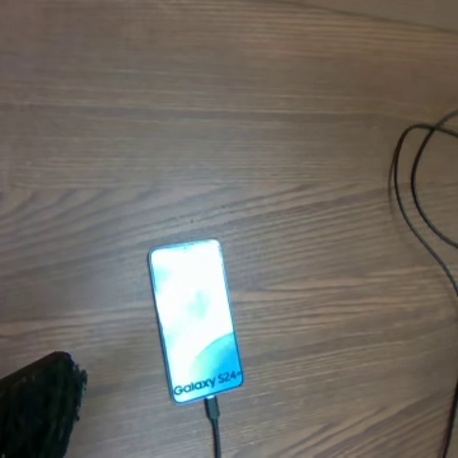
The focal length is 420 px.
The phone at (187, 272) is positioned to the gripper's left.
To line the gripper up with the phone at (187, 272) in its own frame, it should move 3.8 in to the left and 6.2 in down.
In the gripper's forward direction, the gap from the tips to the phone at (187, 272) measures 11.7 in.
